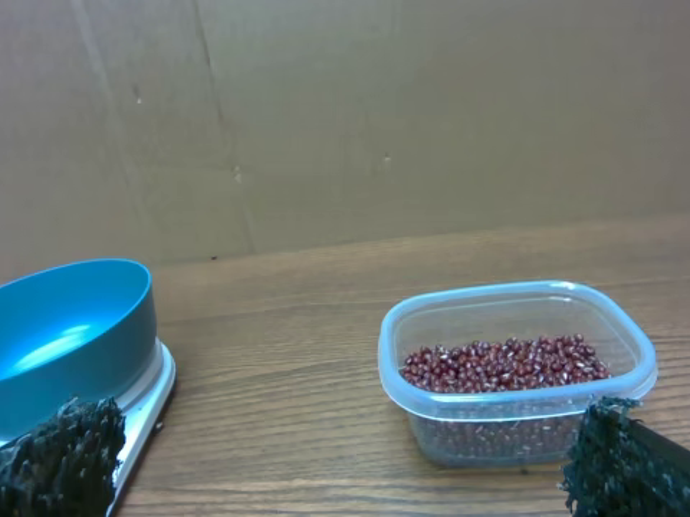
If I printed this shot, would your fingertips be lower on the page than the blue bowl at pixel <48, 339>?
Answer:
Yes
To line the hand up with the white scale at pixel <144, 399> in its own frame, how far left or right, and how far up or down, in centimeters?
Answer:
Left by 16.3 centimeters; down by 18.1 centimeters
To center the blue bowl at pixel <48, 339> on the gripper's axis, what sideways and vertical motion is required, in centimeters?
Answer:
Left by 27.1 centimeters; down by 16.6 centimeters
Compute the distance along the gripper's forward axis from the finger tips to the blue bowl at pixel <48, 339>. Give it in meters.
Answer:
0.267 meters
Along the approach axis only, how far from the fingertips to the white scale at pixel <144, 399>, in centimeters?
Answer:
20.9 centimeters
